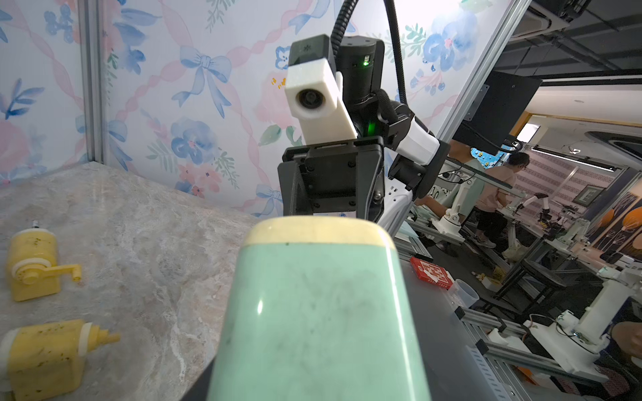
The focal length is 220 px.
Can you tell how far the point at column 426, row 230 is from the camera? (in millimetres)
1256 millimetres.

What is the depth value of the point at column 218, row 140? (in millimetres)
716 millimetres.

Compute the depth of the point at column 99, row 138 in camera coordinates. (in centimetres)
69.9 centimetres.

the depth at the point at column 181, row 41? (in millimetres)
606 millimetres.

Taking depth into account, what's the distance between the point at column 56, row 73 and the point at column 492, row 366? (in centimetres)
132.5 centimetres.

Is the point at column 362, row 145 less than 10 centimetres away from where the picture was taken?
No.

